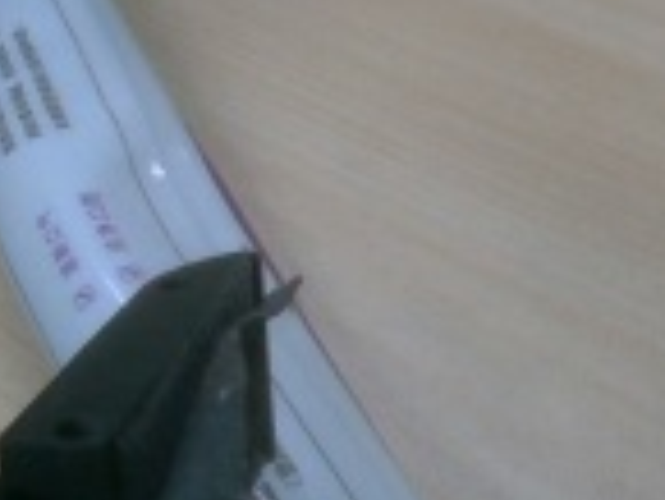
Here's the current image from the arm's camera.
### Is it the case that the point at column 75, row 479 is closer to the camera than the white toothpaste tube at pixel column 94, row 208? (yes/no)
Yes.

